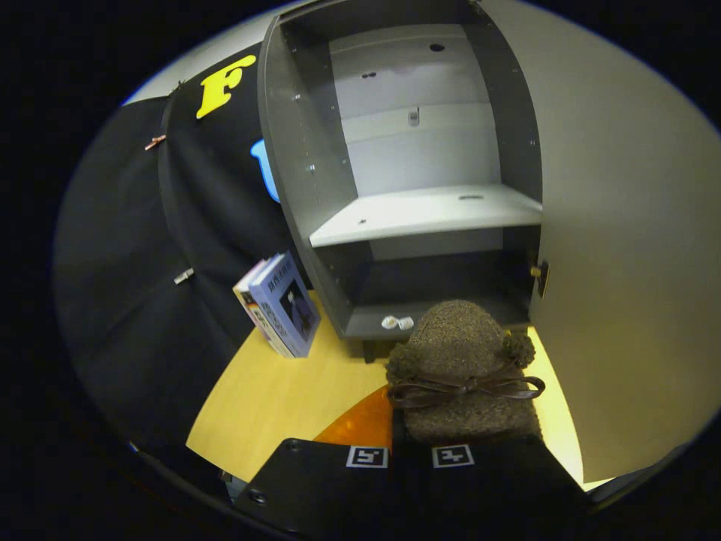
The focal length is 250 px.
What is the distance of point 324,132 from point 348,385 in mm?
574

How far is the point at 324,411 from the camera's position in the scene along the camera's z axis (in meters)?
0.414

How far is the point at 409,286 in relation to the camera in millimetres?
508

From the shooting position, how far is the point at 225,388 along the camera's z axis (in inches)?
20.61

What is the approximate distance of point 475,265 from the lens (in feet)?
1.667

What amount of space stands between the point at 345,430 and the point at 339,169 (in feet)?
1.596

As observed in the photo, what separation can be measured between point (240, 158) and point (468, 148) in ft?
2.192

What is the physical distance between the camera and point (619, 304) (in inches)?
4.50

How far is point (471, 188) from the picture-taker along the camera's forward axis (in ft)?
1.423

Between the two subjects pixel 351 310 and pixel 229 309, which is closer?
pixel 351 310

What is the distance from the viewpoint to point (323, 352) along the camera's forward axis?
1.880 feet

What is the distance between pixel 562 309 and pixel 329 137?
1.677ft

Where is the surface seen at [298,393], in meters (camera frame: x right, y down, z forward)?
(-0.152, 0.304, 0.472)

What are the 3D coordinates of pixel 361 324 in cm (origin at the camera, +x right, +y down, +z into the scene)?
(0.0, 11.2, 43.7)

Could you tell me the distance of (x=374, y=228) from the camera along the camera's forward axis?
314 mm

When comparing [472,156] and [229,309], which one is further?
[229,309]

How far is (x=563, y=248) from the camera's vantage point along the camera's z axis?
0.204 m

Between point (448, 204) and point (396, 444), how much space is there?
1.174 feet

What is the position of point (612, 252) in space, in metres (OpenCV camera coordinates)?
(0.202, -0.021, 0.121)

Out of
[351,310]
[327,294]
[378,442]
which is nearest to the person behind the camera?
[378,442]

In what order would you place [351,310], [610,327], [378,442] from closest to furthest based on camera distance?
[378,442] → [610,327] → [351,310]

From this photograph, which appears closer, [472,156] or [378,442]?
[378,442]

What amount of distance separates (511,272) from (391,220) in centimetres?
30.5
